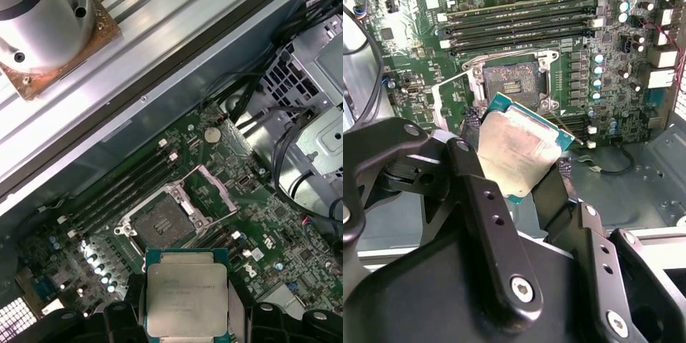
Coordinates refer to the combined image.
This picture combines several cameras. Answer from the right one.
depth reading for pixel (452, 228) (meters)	0.087
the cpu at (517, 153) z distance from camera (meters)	0.142
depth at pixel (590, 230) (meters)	0.102
